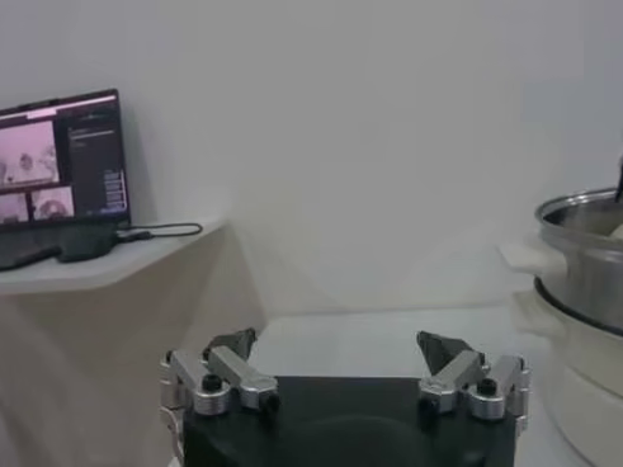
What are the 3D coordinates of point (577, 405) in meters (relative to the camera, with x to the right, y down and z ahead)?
(0.238, 0.154, 0.363)

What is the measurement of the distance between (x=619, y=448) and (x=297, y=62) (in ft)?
2.179

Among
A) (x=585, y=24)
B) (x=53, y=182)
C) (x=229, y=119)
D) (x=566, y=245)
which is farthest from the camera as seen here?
(x=53, y=182)

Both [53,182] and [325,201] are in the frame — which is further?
[53,182]

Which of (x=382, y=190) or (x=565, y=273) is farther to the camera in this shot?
(x=382, y=190)

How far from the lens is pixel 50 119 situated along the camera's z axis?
2.629ft

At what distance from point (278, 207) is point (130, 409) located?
59.0cm

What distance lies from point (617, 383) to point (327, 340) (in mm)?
425

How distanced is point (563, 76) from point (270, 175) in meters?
0.502

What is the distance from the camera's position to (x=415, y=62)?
673 millimetres

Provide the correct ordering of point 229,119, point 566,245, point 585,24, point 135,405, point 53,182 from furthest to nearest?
1. point 135,405
2. point 53,182
3. point 229,119
4. point 585,24
5. point 566,245

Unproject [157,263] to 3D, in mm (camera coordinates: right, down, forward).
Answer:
(-311, 60, 852)

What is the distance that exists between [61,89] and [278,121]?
44.7cm

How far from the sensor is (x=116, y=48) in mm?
783

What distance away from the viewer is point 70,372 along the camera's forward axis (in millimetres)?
961

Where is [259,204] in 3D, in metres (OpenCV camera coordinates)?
(-0.096, -0.053, 0.780)

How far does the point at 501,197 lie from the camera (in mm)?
683

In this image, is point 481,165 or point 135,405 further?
point 135,405

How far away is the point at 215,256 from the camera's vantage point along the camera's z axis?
82.1 centimetres

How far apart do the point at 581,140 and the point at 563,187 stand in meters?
0.076

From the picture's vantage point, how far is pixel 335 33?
69.2cm

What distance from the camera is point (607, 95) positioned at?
62.2cm

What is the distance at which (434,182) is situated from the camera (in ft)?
2.305
